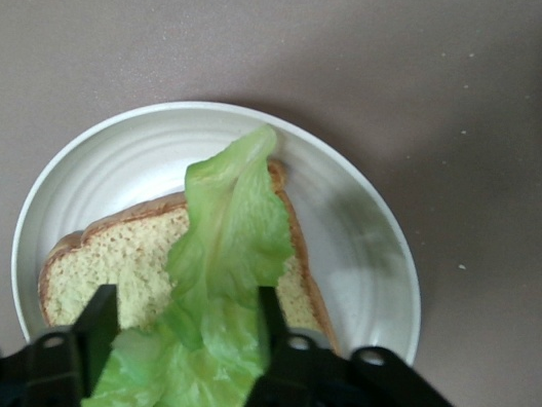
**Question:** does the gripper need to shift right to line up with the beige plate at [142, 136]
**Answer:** No

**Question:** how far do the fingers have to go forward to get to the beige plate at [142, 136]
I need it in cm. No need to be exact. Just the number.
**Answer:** 4

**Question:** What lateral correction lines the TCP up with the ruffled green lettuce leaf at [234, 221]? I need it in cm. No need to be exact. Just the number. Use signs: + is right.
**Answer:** +2

